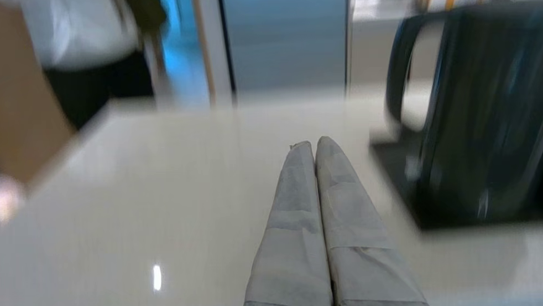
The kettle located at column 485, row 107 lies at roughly 367 mm from the camera.
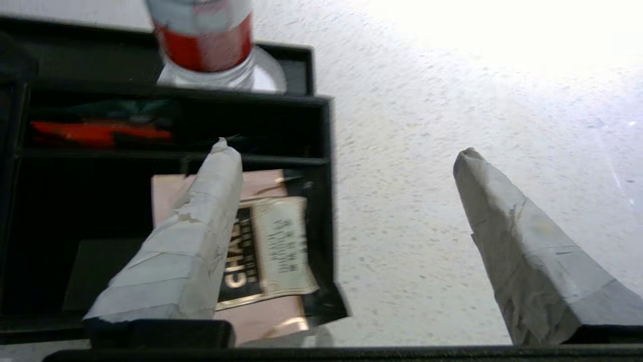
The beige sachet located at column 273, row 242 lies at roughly 171 mm from the camera.
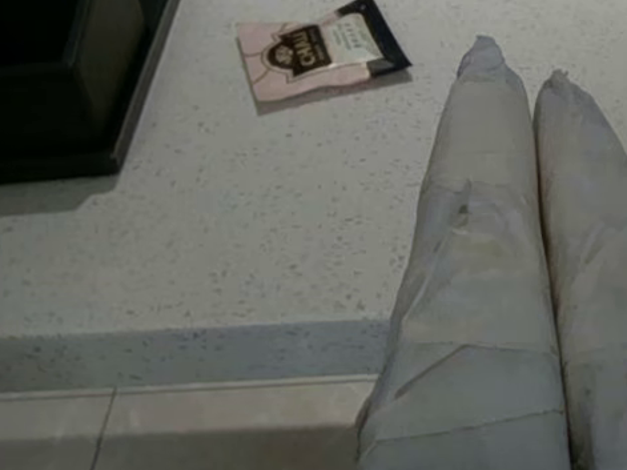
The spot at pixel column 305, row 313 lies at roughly 374 mm from the camera.
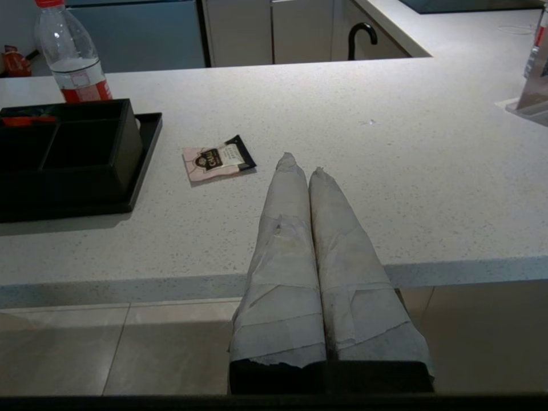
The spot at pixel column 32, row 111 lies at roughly 468 mm from the camera.
